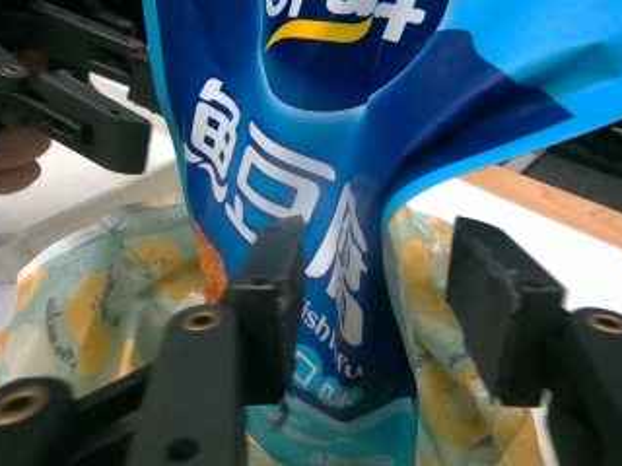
* **additional distance the spot at pixel column 405, row 61 beyond the spot at pixel column 568, row 348 (centimetres):** 3.3
* **additional distance the spot at pixel column 531, row 216 beyond the bag near column 333, row 195 (centimetres):** 22.8
* **additional distance the spot at pixel column 595, row 222 beyond the spot at pixel column 288, row 290 (centimetres):** 29.7
* **the spot at pixel column 72, row 331 camera distance (centimetres):** 18.6
* **the spot at pixel column 100, row 47 depth value (centimetres):** 19.7
